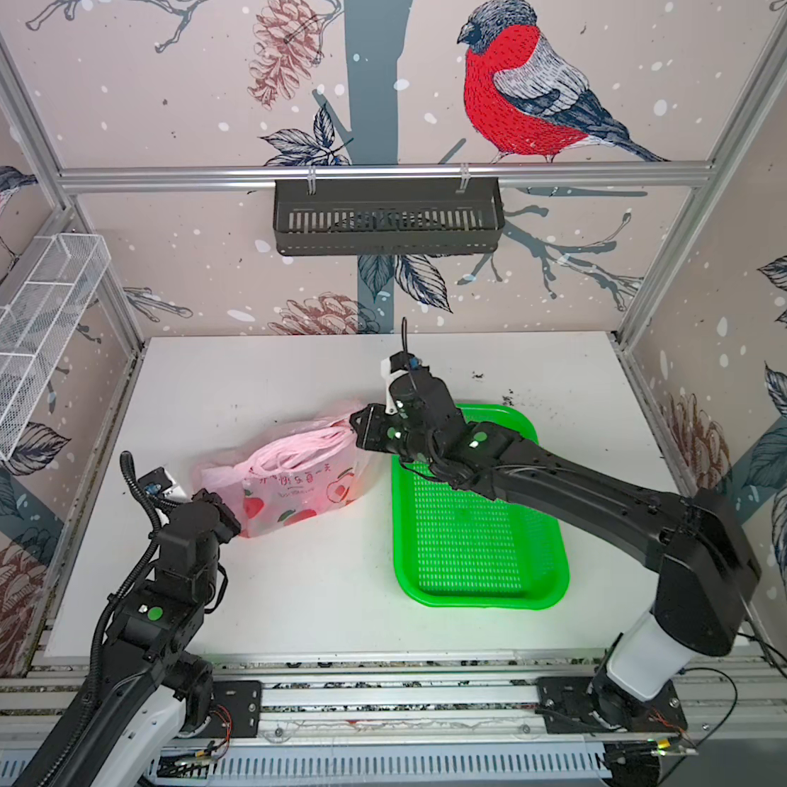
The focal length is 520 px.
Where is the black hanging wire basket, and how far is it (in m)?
(334, 218), 1.103 m
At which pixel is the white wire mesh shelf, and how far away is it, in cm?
(13, 352), 79.4 cm
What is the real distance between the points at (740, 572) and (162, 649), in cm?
57.0
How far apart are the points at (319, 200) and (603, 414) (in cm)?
74.3
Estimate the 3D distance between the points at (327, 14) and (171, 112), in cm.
31.3
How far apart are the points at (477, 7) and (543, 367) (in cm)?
73.0
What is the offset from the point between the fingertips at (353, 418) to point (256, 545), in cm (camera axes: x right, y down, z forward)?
-17.0, 22.9, 7.9
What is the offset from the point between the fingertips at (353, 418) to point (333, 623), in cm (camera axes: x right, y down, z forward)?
-3.2, 32.9, 0.4
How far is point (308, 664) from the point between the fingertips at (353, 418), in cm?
39.4
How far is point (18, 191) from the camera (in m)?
0.893
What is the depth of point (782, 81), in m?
0.827
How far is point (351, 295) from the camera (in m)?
1.219
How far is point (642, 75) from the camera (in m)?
0.860
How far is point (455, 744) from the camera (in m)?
0.722
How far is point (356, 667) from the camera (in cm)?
80.6
